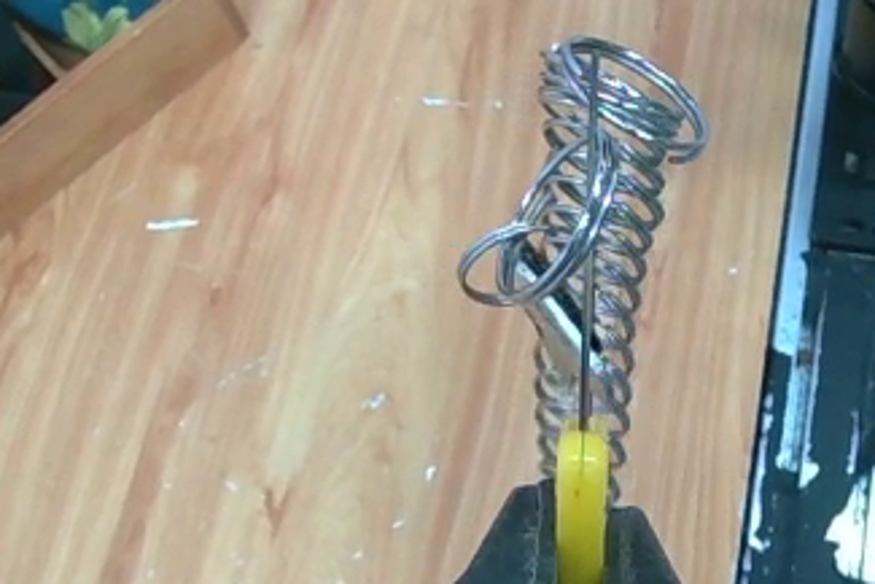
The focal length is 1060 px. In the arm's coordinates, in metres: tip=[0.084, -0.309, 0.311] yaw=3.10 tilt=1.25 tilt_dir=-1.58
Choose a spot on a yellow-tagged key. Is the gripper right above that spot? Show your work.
Yellow-tagged key: pixel (582, 450)
Going straight down, the gripper lands at: (579, 517)
Gap right in the picture ≈ 0.004 m
Gap up in the picture ≈ 0.000 m
Picture right, in the arm's axes = (cos(yaw), sin(yaw)) = (cos(3.10), sin(3.10)) = (-0.999, 0.042)
Picture up, in the arm's axes = (-sin(yaw), cos(yaw)) = (-0.042, -0.999)
Move = gap right × picture right + gap up × picture up = 0.004 × (-0.999, 0.042) + 0.000 × (-0.042, -0.999) = (-0.004, 0.000) m
Goal = tip + move = (0.084, -0.309) + (-0.004, 0.000) = (0.080, -0.309) m
Length of the move = √((-0.004)² + 0.000²) = 0.004 m
Lined up (within 0.02 m)? 0.004 < 0.02, so yes
